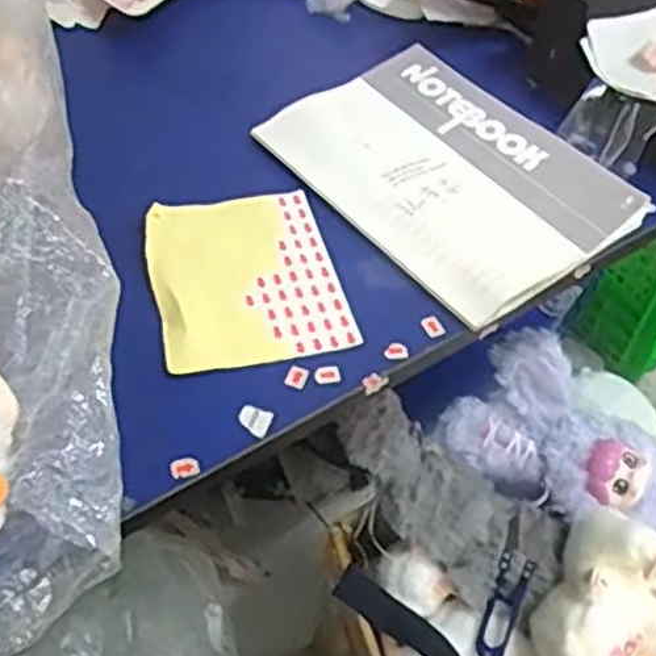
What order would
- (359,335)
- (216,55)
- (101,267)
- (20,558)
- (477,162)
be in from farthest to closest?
(216,55) > (477,162) > (359,335) > (101,267) > (20,558)

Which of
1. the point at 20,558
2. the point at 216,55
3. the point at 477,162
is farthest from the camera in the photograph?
the point at 216,55

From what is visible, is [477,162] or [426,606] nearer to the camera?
[477,162]

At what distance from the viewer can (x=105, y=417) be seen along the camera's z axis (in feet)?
1.198

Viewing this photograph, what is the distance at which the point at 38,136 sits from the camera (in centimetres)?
42.6

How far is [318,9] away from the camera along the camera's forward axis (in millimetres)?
655

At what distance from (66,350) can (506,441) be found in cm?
43.5

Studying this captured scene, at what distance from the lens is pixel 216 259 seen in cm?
48.6

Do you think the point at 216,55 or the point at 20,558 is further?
the point at 216,55

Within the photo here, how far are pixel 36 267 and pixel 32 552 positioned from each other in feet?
0.413

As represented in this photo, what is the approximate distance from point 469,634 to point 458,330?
29.9 centimetres

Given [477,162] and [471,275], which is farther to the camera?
[477,162]

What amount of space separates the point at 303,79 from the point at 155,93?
4.22 inches

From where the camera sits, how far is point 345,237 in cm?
51.0

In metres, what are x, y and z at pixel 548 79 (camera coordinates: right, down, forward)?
(0.151, -0.170, 0.600)

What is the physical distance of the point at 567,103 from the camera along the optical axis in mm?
583

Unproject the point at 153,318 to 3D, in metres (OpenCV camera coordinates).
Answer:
(-0.089, -0.005, 0.445)

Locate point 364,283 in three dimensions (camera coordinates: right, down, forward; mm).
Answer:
(20, -24, 482)

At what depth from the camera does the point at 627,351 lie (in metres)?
1.090

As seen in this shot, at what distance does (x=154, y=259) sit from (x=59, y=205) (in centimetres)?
8.2

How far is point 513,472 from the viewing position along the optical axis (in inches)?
28.52

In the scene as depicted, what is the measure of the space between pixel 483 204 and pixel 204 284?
172 millimetres

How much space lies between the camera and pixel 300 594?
0.931 meters
